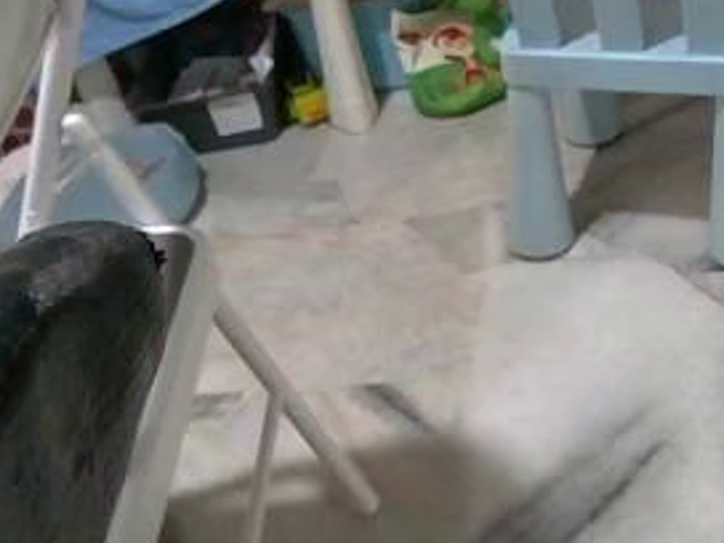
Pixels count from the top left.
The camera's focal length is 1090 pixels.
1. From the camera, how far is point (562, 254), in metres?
1.283m
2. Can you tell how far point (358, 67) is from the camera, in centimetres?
155.3cm
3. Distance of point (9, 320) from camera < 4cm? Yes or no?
no
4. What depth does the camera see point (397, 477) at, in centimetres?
108.9cm
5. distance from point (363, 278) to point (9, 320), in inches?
49.7in
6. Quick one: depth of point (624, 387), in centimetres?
110.5cm
